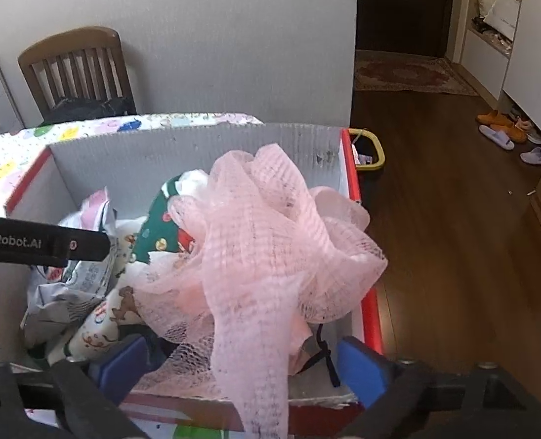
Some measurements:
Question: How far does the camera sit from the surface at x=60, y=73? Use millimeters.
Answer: 1111 mm

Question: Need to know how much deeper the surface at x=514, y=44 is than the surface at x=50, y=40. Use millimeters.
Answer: 703 mm

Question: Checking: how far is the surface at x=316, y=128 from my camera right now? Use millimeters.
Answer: 295 mm

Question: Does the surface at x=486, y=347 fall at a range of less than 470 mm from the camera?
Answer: no

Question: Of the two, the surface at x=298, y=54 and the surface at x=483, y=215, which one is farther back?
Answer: the surface at x=483, y=215

